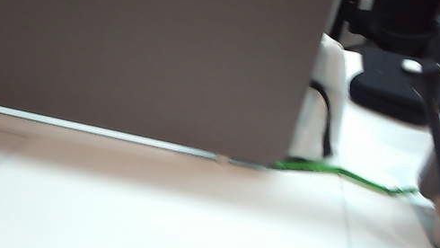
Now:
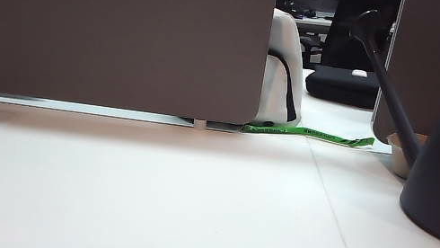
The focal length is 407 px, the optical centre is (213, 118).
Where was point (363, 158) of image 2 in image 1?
[401, 216]
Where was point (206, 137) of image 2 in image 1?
[229, 177]
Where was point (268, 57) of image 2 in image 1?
[308, 91]
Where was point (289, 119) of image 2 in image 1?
[324, 155]
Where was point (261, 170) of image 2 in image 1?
[284, 241]
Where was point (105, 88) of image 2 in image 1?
[121, 113]
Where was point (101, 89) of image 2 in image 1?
[117, 114]
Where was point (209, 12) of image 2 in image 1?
[241, 46]
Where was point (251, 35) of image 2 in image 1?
[289, 76]
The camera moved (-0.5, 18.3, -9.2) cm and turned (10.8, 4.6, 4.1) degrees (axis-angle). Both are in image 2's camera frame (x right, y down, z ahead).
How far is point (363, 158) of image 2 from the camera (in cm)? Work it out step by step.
Same point in image 1: (401, 216)
Lens distortion: small
Without the rotation = (401, 216) rotated by (-10.8, -4.6, -4.1) degrees = (382, 284)
Shift in y = 284 - 158 = 126 px
Pixels from centre = 284 - 118 = 166 px
Depth = (focal length · move down - pixels from centre · move ahead) / shift = (407 · 18.3 - 166 · (-9.2)) / 126 = (7448.1 - (-1527.2)) / 126 = 8975.3 / 126 = 71.2 cm
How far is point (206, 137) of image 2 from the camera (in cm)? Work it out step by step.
Same point in image 1: (229, 177)
Lens distortion: small
Without the rotation = (229, 177) rotated by (-10.8, -4.6, -4.1) degrees = (203, 258)
Shift in y = 258 - 137 = 121 px
Pixels from centre = 258 - 118 = 140 px
Depth = (focal length · move down - pixels from centre · move ahead) / shift = (407 · 18.3 - 140 · (-9.2)) / 121 = (7448.1 - (-1288)) / 121 = 8736.1 / 121 = 72.2 cm
